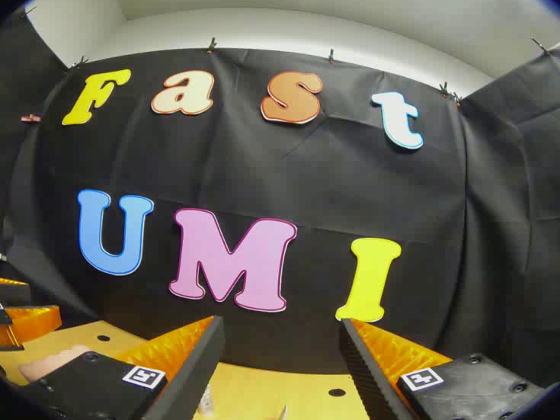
Which one's further back, the point at (219, 54) or the point at (133, 297)?
Answer:
My answer is the point at (219, 54).
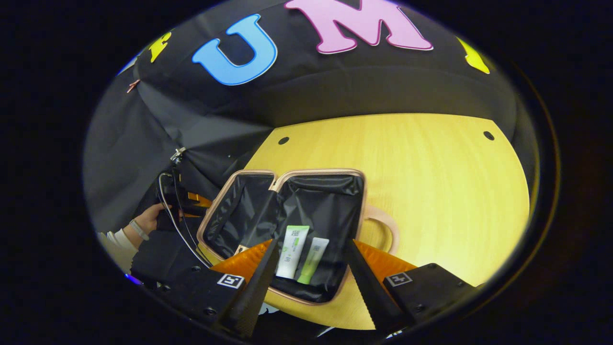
Which one's further back, the point at (336, 179) or the point at (236, 92)?
Answer:
My answer is the point at (236, 92).
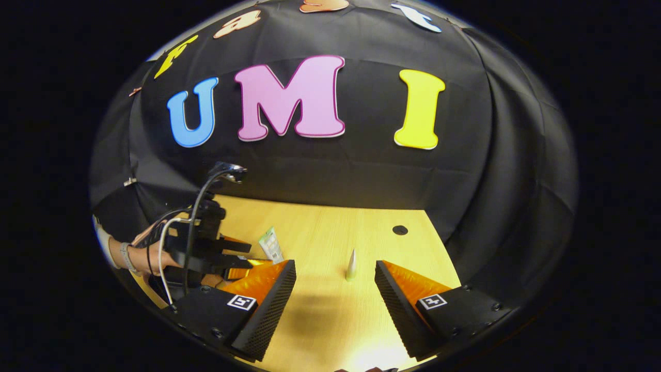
Which one's further back, the point at (324, 219) or the point at (306, 70)?
Answer:
My answer is the point at (324, 219).
